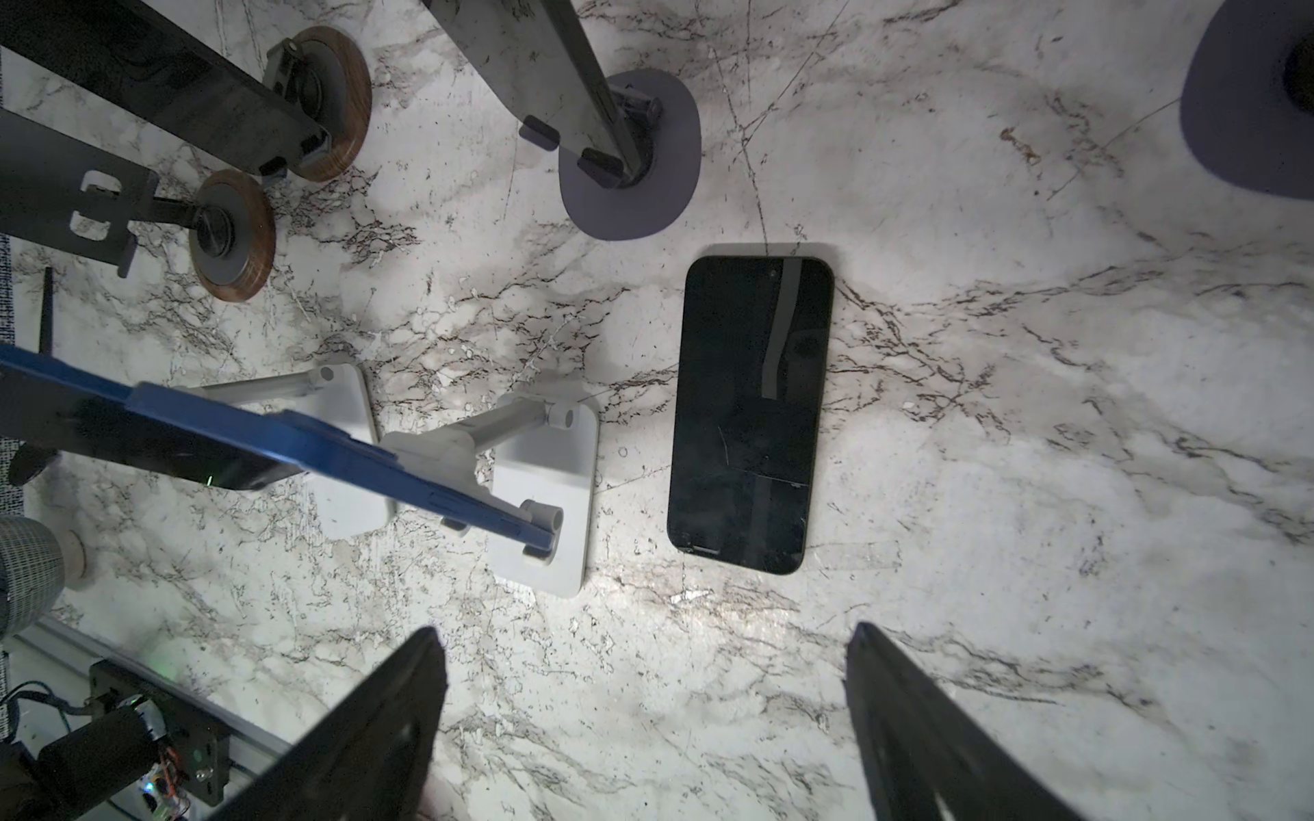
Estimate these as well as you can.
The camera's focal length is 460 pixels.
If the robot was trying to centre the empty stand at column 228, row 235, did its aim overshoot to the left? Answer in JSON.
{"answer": "no"}

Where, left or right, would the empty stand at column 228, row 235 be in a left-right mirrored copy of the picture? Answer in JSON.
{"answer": "right"}

